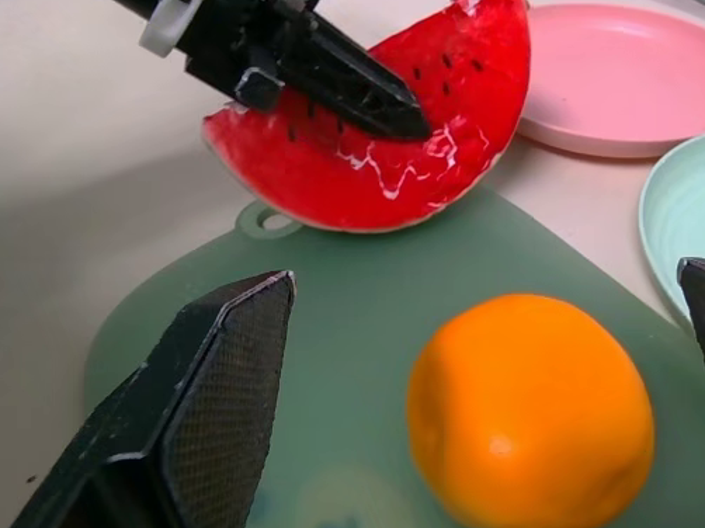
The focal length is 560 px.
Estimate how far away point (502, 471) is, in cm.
14.1
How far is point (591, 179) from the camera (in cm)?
30.8
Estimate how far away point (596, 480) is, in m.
0.145
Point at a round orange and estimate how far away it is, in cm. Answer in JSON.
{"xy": [530, 413], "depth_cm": 14.6}
